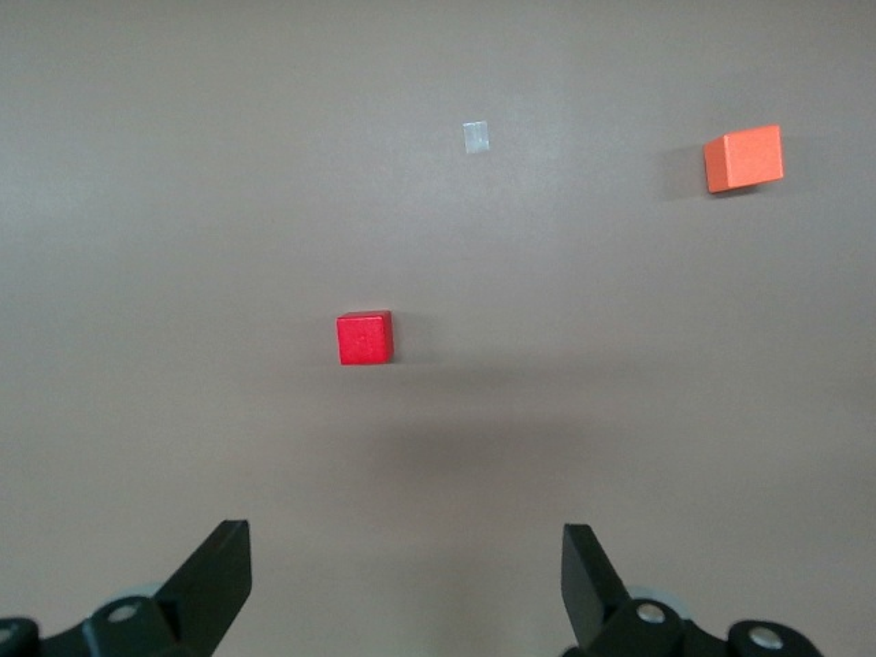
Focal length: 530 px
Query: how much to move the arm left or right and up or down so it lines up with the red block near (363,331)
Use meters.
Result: 0.070 m to the left; 0.032 m up
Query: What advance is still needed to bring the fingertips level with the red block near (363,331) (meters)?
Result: ~0.378 m
